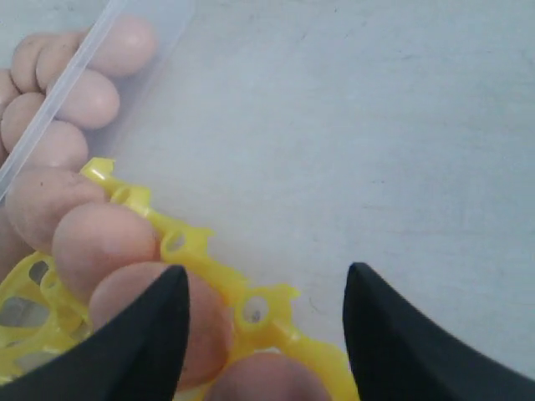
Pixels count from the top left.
**Question:** Does the robot need to move its hand up or down, as its camera sees things, to point at the brown egg at (264, 376)?
Options: up | down
**Answer:** down

